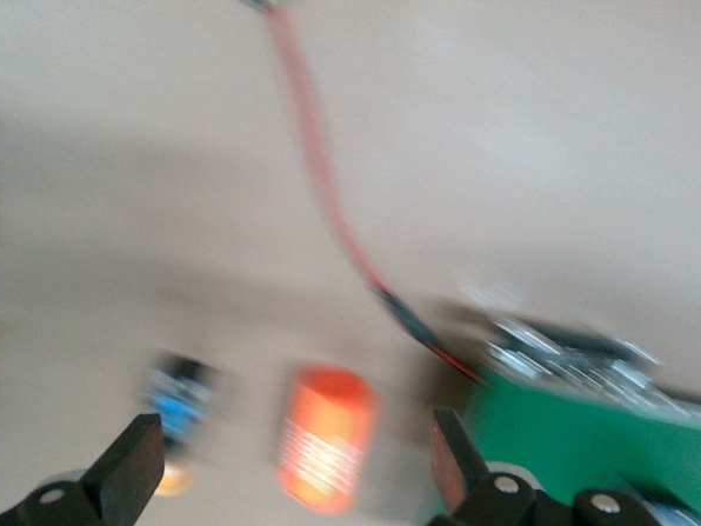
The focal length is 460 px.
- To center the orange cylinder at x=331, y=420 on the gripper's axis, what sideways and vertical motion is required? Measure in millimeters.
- Right 12 mm, down 56 mm.
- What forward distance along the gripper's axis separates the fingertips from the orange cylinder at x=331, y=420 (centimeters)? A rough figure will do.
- 12 cm.
